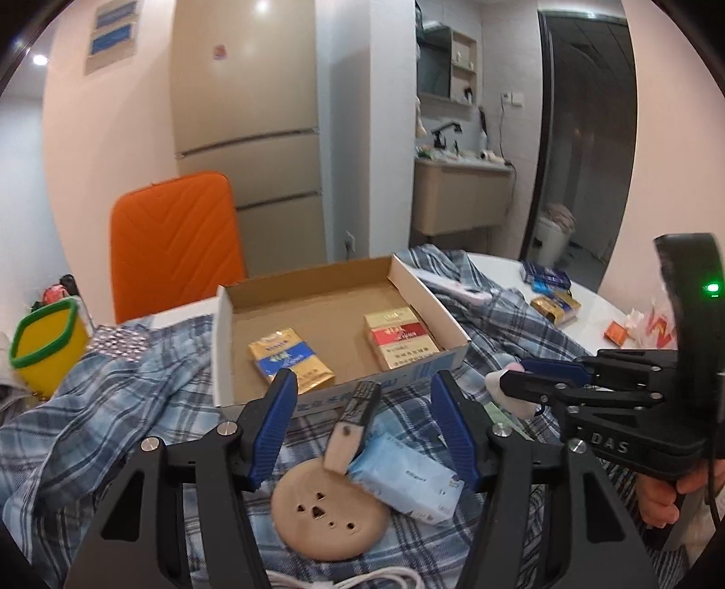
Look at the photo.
Question: Need the closer of the spot at (353, 163) and the spot at (147, 289) to the camera.
Answer: the spot at (147, 289)

Question: What's the depth of the spot at (382, 507) in this frame in mm?
Answer: 152 millimetres

Question: How long would a straight line from the spot at (336, 395) to the spot at (519, 102) be in mm?
Answer: 2164 millimetres

